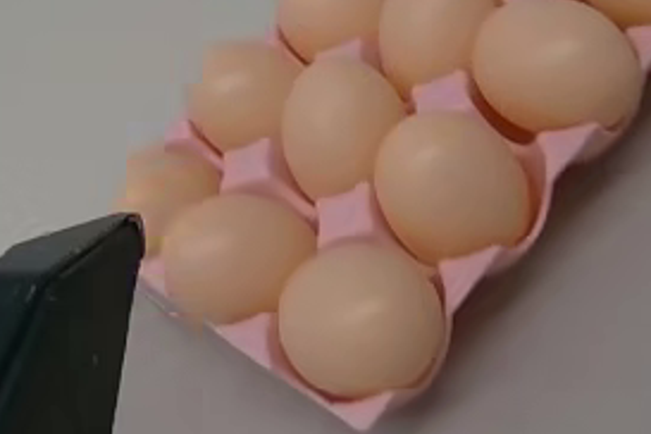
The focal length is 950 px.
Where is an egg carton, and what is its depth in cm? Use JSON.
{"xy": [251, 168], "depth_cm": 28.4}
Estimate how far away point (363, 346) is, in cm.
23.0
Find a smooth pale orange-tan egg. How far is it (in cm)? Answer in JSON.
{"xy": [363, 315], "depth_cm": 23.2}
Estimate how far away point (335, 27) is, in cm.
30.8
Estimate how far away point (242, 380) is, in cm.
27.6
